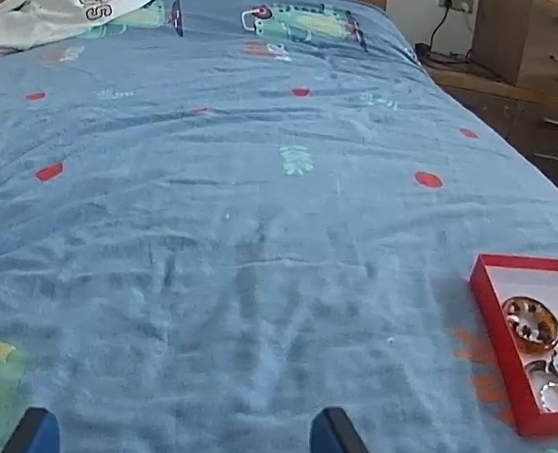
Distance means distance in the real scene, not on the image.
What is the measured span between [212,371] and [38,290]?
0.632 ft

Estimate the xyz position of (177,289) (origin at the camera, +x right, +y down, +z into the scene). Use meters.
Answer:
(-0.097, 0.060, 0.465)

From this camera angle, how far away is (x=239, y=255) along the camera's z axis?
515 mm

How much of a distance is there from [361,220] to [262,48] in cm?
88.0

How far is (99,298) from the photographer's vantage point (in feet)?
1.446

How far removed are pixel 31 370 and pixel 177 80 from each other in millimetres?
790

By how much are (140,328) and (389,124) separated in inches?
26.23

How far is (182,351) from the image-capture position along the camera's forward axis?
40.5cm

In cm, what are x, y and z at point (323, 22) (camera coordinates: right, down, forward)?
(16.2, -64.7, 148.6)

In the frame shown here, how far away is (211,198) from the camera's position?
60.2 centimetres

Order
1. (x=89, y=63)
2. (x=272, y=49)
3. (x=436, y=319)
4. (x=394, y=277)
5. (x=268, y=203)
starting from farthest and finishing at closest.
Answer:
(x=272, y=49) > (x=89, y=63) > (x=268, y=203) > (x=394, y=277) > (x=436, y=319)

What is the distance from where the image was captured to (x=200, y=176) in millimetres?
649

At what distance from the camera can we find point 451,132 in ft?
3.122

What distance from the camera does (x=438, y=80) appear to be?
173.6cm

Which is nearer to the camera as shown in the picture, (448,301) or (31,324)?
(31,324)

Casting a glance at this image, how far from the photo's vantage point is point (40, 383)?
0.353 meters

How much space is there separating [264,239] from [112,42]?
1033 millimetres

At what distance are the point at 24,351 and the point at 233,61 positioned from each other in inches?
37.49

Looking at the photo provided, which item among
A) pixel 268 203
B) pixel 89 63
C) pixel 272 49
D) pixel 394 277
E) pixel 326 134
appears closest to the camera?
pixel 394 277

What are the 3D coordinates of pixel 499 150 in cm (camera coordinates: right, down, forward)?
(44.6, -16.0, 92.2)

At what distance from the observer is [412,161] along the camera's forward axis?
78.7 cm

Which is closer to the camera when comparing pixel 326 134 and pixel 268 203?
pixel 268 203

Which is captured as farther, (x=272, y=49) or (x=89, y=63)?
(x=272, y=49)
